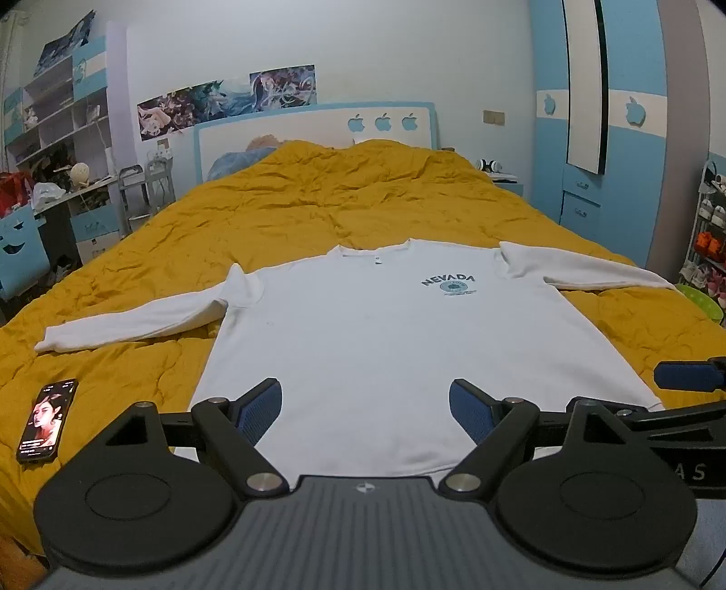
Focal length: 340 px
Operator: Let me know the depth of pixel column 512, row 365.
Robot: The distance between the lens and pixel column 512, row 365 is 0.345 meters.
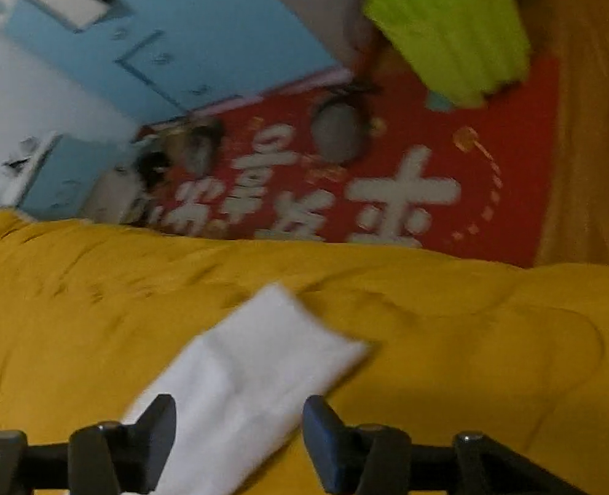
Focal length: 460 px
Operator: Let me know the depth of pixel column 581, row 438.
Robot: The distance between the lens and pixel column 581, row 438 is 0.175 meters.
